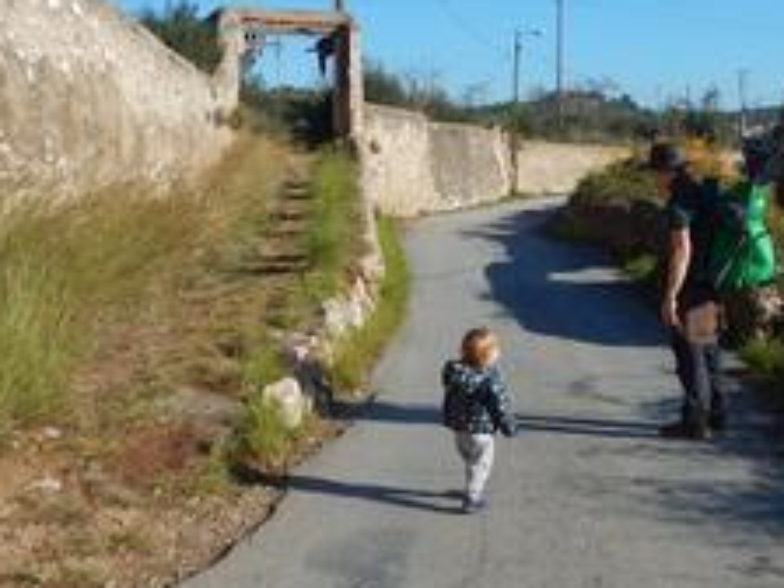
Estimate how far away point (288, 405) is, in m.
8.574
